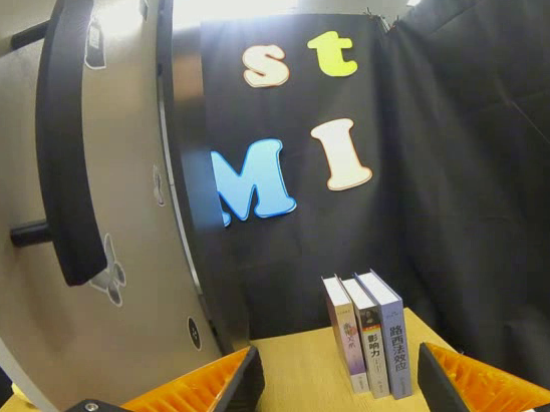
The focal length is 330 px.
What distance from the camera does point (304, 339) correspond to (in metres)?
0.690

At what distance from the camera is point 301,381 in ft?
1.777

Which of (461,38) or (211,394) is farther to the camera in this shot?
(461,38)

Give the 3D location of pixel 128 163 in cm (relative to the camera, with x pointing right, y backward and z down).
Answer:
(-14.2, -28.7, -4.5)

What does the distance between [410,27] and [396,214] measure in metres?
0.913

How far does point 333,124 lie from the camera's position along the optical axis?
3.975 ft

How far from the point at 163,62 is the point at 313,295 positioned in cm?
100.1

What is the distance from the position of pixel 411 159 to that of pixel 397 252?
0.401m

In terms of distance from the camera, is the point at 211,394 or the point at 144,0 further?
the point at 144,0

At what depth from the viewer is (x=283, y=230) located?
1.155 m

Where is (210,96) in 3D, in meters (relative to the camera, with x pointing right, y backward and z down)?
(-0.270, -1.199, -0.484)

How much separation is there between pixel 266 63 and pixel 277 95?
0.189 m

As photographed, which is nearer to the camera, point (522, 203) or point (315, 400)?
point (315, 400)

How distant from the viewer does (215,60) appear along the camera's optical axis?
4.009ft

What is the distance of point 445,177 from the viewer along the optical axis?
0.988 metres

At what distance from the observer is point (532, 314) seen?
1.992 ft

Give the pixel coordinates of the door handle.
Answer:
[63, 129]

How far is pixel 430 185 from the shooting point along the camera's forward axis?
1.037 m
